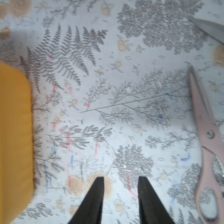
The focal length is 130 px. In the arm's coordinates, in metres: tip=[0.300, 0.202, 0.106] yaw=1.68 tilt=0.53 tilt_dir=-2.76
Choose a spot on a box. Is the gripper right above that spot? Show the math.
Box: pixel (11, 116)
Where the gripper would land: (131, 151)
Error right in the image ≈ -0.152 m
Error up in the image ≈ 0.048 m
Image right, in the arm's axes = (cos(yaw), sin(yaw)) = (cos(1.68), sin(1.68)) = (-0.109, 0.994)
Image up, in the arm's axes = (-sin(yaw), cos(yaw)) = (-0.994, -0.109)
Move = error right * image right + error up * image up = -0.152 * (-0.109, 0.994) + 0.048 * (-0.994, -0.109) = (-0.031, -0.156) m
Goal = tip + move = (0.300, 0.202) + (-0.031, -0.156) = (0.269, 0.046) m
Distance to move = sqrt((-0.031)^2 + (-0.156)^2) = 0.159 m
Lined up (within 0.02 m)? 0.159 >= 0.02, so no
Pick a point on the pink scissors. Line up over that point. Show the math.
Pink scissors: pixel (212, 139)
Where the gripper would land: (131, 151)
Error right in the image ≈ 0.108 m
Error up in the image ≈ 0.020 m
Image right, in the arm's axes = (cos(yaw), sin(yaw)) = (cos(1.68), sin(1.68)) = (-0.109, 0.994)
Image up, in the arm's axes = (-sin(yaw), cos(yaw)) = (-0.994, -0.109)
Move = error right * image right + error up * image up = 0.108 * (-0.109, 0.994) + 0.020 * (-0.994, -0.109) = (-0.032, 0.105) m
Goal = tip + move = (0.300, 0.202) + (-0.032, 0.105) = (0.268, 0.307) m
Distance to move = sqrt((-0.032)^2 + 0.105^2) = 0.110 m
Lined up before the move (within 0.02 m)? 0.110 >= 0.02, so no
